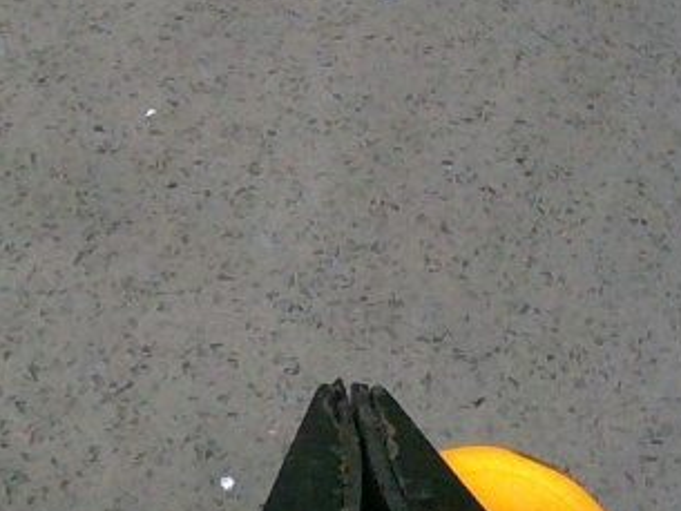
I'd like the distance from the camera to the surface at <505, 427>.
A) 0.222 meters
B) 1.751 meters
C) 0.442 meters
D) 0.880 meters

A) 0.222 meters

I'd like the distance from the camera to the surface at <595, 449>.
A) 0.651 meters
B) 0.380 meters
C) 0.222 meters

C) 0.222 meters

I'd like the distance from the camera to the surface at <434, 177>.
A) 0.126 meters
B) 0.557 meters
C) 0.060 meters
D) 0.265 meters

D) 0.265 meters

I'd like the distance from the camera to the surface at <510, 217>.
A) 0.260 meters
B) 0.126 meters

A) 0.260 meters

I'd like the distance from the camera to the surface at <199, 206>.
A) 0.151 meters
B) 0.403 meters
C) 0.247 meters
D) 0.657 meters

C) 0.247 meters

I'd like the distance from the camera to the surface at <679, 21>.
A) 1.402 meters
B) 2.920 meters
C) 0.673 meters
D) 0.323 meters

D) 0.323 meters

